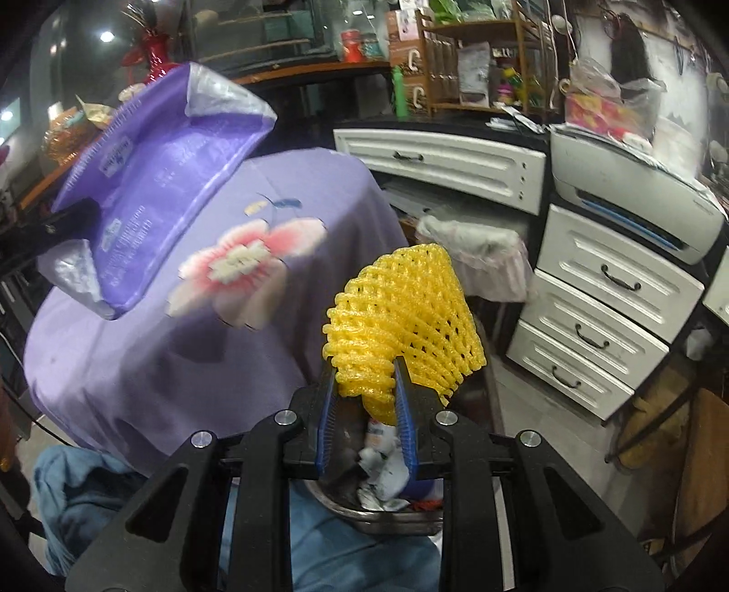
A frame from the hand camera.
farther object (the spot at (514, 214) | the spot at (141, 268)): The spot at (514, 214).
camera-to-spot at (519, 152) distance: 47.4 cm.
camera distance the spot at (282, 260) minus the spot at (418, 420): 15.3 cm.
